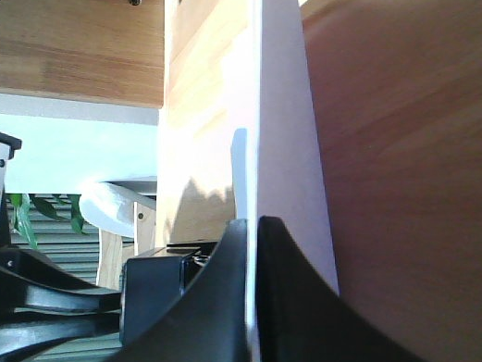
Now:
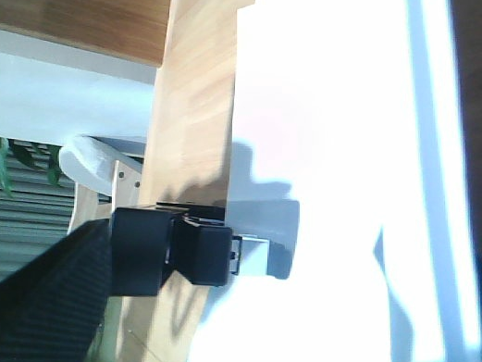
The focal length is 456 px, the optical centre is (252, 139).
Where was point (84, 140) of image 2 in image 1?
[101, 186]
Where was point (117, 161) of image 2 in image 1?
[135, 203]
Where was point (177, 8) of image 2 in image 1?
[171, 50]
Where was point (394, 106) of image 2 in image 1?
moved
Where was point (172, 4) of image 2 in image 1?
[166, 46]
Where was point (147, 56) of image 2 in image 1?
[148, 99]
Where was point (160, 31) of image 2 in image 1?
[158, 73]
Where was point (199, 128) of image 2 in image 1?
[203, 163]
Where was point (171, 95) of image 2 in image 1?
[175, 134]
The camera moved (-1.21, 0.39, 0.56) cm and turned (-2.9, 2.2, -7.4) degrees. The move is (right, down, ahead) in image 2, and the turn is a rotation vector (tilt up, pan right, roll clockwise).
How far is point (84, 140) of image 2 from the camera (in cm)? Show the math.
Match in image 1: (101, 186)
Lens distortion: small
With the camera's turn undone = (101, 186) rotated by (2.9, -2.2, 7.4) degrees = (78, 142)
Disparity in x = 78 - 84 = -6 px, too small to triangulate
Estimated depth: about 86.5 cm
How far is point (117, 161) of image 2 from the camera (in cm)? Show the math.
Match in image 1: (135, 203)
Lens distortion: small
With the camera's turn undone = (135, 203) rotated by (2.9, -2.2, 7.4) degrees = (111, 163)
Disparity in x = 111 - 117 = -6 px, too small to triangulate
Estimated depth: about 87.9 cm
